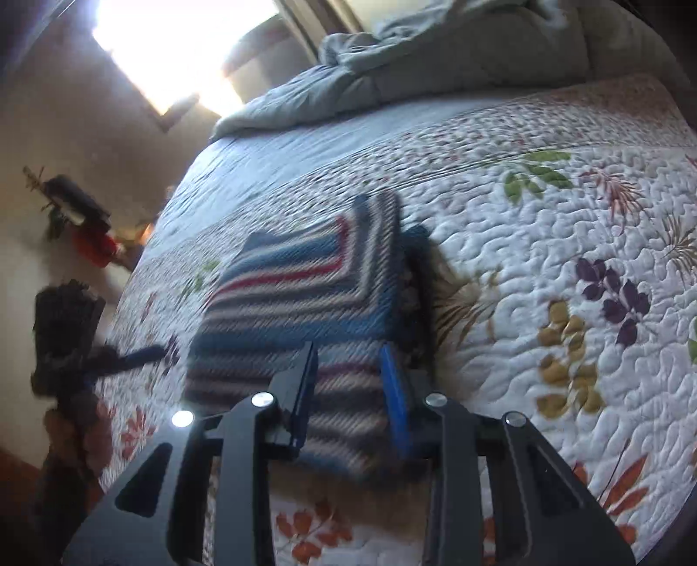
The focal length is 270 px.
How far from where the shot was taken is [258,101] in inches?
35.59

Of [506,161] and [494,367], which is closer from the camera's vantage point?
[494,367]

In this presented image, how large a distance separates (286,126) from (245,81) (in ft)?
3.834

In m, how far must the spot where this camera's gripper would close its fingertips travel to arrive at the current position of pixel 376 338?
0.046

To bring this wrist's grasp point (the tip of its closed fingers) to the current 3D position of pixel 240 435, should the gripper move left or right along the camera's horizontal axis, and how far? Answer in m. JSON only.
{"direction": "left", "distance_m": 0.031}

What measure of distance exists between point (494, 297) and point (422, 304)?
0.219 feet

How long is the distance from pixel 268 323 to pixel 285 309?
22mm

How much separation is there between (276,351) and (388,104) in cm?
61.8

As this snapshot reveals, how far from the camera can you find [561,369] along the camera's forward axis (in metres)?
0.152

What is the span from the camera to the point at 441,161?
33.4cm

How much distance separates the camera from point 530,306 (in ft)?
0.626

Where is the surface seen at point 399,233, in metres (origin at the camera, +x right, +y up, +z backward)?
(0.042, 0.046, -0.229)

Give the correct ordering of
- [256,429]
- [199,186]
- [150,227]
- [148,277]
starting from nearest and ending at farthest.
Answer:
[256,429], [148,277], [199,186], [150,227]

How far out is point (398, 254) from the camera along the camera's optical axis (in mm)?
216

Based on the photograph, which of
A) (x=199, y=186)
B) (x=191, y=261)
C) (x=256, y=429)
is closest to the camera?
(x=256, y=429)

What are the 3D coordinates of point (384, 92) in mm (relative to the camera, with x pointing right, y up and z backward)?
(82, 470, -526)

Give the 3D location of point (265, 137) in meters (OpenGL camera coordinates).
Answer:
(-0.325, 0.560, -0.866)

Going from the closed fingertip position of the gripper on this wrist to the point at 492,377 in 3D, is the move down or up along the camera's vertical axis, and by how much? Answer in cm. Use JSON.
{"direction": "down", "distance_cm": 3.6}

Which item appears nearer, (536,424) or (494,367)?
(536,424)

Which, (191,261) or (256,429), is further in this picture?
(191,261)

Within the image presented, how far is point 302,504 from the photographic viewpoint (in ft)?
0.602

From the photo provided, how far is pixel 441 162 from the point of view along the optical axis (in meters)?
0.332

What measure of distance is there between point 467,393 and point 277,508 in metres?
0.214

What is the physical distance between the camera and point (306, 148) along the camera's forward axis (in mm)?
626

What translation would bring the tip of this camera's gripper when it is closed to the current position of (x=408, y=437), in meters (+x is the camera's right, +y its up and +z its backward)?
(0.015, -0.006, 0.064)

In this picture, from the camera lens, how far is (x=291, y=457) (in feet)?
0.216

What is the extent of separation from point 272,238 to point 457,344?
249 millimetres
